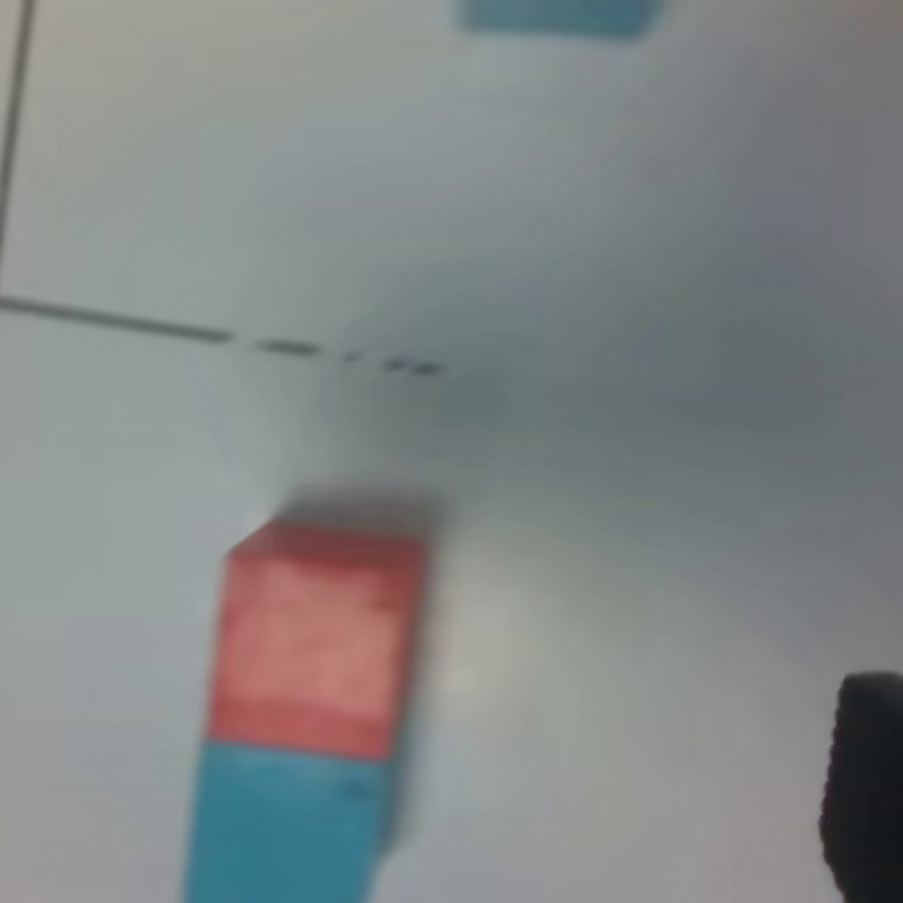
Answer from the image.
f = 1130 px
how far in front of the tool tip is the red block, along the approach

~10.5 centimetres

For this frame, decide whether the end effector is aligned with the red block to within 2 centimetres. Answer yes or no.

no

